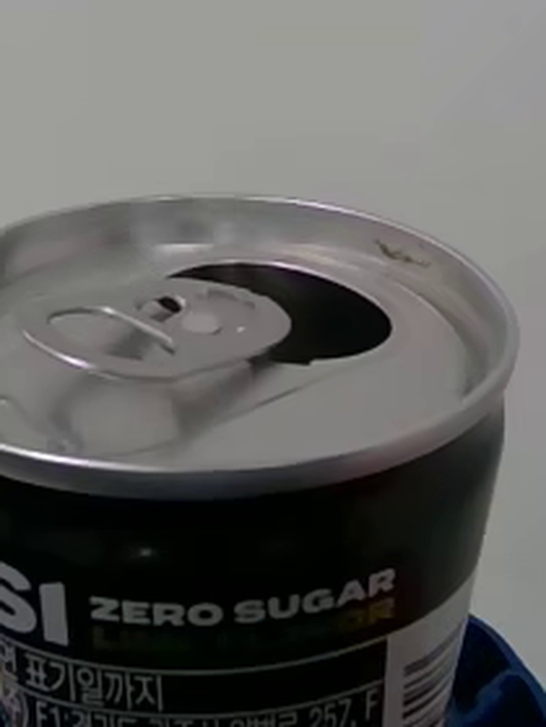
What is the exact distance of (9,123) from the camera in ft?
1.02

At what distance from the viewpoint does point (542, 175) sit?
0.20 metres

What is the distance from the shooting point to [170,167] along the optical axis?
0.873ft

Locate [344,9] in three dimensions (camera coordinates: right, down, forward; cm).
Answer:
(1.5, -7.5, 21.1)

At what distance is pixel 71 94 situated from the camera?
284 mm

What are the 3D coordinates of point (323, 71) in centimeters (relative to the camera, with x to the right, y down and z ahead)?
(1.1, -6.4, 22.1)

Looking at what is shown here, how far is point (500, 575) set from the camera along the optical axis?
0.24 metres

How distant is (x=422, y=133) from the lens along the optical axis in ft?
0.69

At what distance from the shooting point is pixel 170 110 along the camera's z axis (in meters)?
0.26

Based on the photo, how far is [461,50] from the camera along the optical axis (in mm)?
196

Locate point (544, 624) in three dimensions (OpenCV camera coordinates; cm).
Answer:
(6.0, 5.7, 23.5)

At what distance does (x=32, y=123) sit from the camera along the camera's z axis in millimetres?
302
